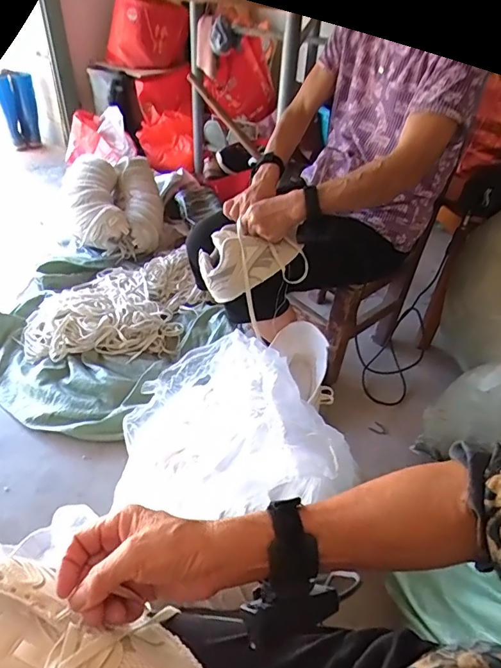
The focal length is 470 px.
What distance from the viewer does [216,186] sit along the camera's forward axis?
4.473 feet

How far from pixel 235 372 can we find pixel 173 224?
75.5cm

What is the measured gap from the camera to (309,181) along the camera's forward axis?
853mm

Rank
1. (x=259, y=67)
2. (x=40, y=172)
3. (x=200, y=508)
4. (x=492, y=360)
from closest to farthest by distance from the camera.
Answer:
1. (x=200, y=508)
2. (x=492, y=360)
3. (x=259, y=67)
4. (x=40, y=172)

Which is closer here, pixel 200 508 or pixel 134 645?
pixel 134 645

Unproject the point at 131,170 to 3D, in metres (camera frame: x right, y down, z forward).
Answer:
(-0.344, -0.472, 1.354)

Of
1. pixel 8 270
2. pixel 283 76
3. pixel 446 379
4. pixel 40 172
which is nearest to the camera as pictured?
pixel 446 379

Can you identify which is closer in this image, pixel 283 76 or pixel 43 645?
pixel 43 645

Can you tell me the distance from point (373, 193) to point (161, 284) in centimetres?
65.2

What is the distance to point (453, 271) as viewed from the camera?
28.11 inches

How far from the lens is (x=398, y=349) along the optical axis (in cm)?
106.8

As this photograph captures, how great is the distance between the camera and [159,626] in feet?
1.209

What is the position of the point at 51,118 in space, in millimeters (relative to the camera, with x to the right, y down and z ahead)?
(-799, -863, 1877)

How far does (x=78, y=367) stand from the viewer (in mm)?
1041

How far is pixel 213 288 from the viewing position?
802mm

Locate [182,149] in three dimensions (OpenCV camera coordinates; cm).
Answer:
(-23.1, -63.1, 160.0)

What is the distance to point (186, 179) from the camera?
4.887ft

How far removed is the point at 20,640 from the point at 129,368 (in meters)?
0.760

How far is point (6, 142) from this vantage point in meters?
1.899

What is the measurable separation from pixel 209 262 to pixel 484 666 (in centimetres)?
62.7

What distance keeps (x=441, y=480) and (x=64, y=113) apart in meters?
1.997

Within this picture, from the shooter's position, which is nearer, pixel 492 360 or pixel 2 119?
pixel 492 360

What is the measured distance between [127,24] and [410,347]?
1.569m
